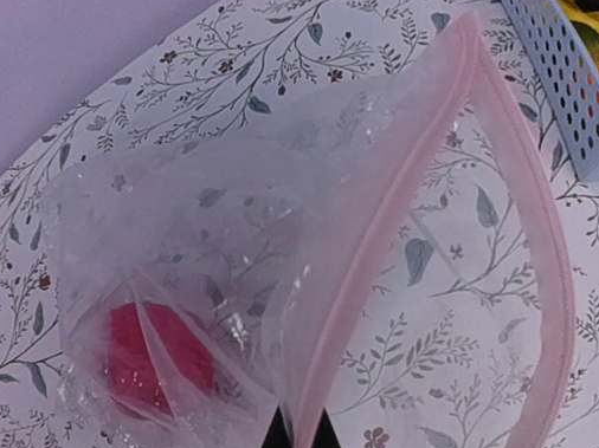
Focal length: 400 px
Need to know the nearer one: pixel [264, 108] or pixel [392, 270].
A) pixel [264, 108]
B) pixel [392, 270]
B
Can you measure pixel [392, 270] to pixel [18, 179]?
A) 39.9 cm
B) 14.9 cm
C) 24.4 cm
A
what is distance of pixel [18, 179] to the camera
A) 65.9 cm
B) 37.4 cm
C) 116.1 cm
B
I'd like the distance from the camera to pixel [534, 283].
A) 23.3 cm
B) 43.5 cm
A
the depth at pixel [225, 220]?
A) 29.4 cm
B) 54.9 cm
A
